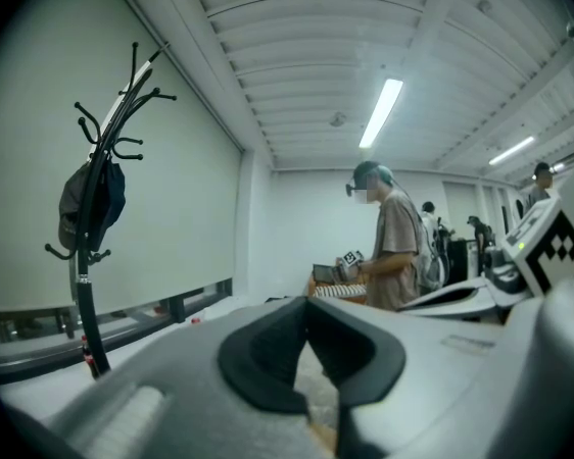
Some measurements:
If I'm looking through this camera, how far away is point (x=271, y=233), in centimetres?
Roughly 309.7 cm.
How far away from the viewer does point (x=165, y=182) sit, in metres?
It's roughly 1.036 m from the lens.
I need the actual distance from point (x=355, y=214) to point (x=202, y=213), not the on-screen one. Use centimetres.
Straight line: 265.5 cm.
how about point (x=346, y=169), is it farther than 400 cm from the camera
nope
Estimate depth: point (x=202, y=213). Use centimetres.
Close to 149.1 cm.
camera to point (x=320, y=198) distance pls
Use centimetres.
305.4 cm.
